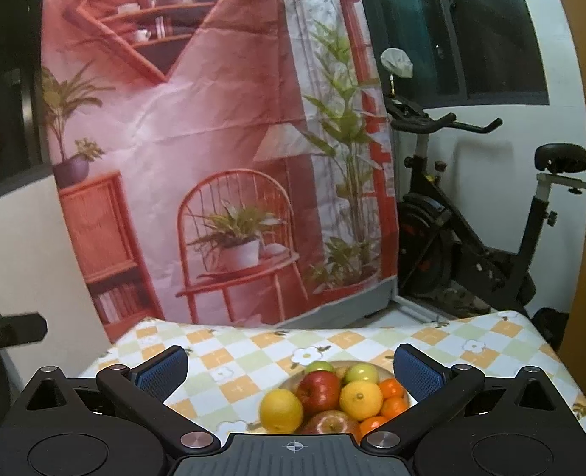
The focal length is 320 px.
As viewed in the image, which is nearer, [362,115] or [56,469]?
[56,469]

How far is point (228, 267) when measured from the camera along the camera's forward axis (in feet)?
3.453

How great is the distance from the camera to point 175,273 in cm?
96.6

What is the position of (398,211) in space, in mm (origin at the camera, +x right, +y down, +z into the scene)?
(493, -130, 1435)

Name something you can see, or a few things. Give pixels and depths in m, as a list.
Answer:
- orange (281,409): 0.335 m

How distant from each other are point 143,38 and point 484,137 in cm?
140.8

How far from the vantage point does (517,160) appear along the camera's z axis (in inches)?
42.77

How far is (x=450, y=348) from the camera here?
471 millimetres

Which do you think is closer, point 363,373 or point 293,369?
point 363,373

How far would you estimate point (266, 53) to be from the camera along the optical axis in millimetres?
972

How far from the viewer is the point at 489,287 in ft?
3.538

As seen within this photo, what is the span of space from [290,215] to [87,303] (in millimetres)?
899

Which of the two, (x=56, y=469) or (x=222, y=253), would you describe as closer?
(x=56, y=469)

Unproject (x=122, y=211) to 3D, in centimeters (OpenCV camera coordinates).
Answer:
(-51.0, -9.1, 85.4)

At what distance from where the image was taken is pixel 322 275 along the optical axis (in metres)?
1.238

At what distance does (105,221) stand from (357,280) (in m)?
1.001

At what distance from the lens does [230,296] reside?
1.069 metres

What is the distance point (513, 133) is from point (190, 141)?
1.274m
